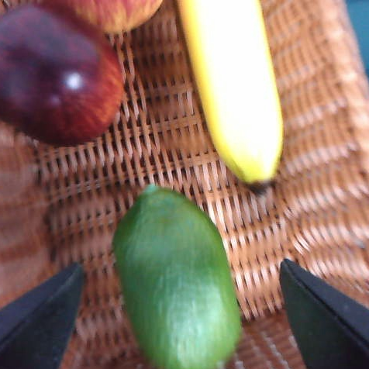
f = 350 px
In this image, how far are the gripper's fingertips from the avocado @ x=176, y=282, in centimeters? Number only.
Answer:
2
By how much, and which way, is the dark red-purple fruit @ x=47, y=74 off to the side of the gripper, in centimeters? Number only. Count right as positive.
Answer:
-6
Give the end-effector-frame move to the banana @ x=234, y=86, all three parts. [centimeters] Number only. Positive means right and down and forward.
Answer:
[+2, -6, +8]
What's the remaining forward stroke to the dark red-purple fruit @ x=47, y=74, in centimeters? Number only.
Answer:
5
